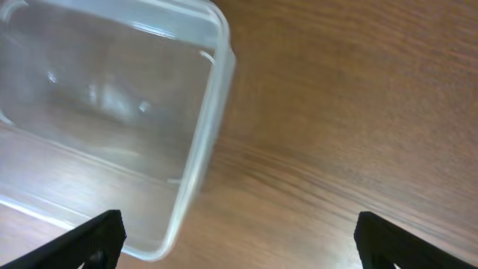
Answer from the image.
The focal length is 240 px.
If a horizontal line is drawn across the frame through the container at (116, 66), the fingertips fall below it.
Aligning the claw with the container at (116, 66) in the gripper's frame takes 13.7 cm to the left and 2.7 cm up.
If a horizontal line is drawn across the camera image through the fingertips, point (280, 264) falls below it.
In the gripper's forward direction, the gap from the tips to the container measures 20.8 cm.
